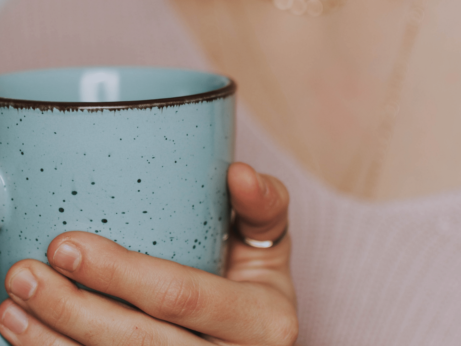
measured depth of the ceramic mug at pixel (76,175):
14.6 centimeters
camera-nearest of the surface at (424,166) and the silver ring at pixel (265,242):
the silver ring at pixel (265,242)
farther one between the surface at (350,236) and the surface at (164,269):
the surface at (350,236)
distance between the silver ring at pixel (265,242) and the ceramic mug at pixel (76,175):
10.5 centimeters
the surface at (341,21) camera distance:
29.6 centimeters
